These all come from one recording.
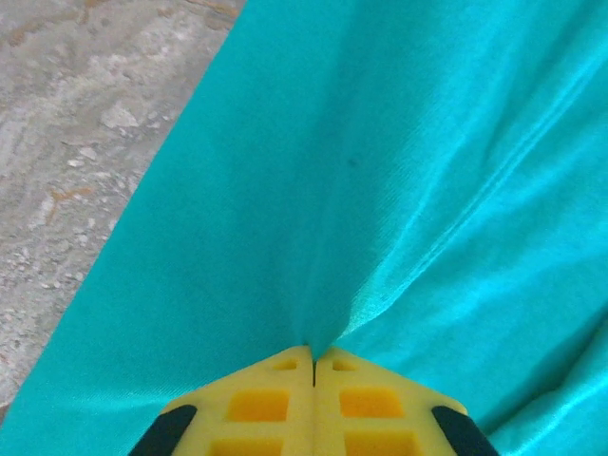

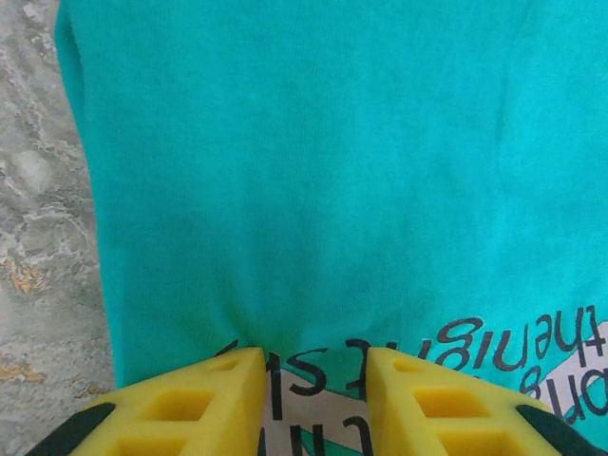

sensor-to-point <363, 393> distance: 99 mm
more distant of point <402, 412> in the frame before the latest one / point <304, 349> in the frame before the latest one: Point <304, 349> in the frame before the latest one
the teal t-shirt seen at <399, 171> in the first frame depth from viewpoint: 101 mm
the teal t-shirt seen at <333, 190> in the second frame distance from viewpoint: 98 mm
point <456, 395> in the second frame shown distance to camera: 69 mm
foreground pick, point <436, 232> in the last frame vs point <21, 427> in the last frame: Point <21, 427> in the last frame
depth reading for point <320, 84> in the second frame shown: 98 mm
